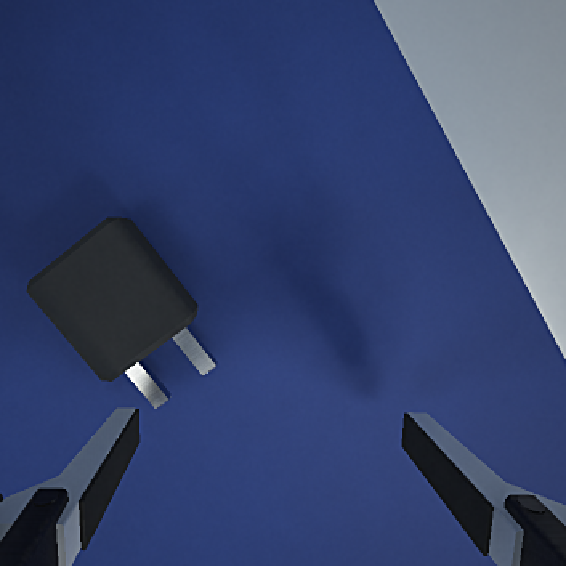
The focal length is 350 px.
Query: How long is a straight line from the fingertips to the plug @ (119,305)? Report lengths in cm. Round it.
Result: 6
Query: How long is a straight line from the fingertips to the surface at (521,379)? Report lengths in cm. Round it.
Result: 10
Query: How long is a straight line from the fingertips to the surface at (387,561)? Report lengths in cm. Round it.
Result: 9
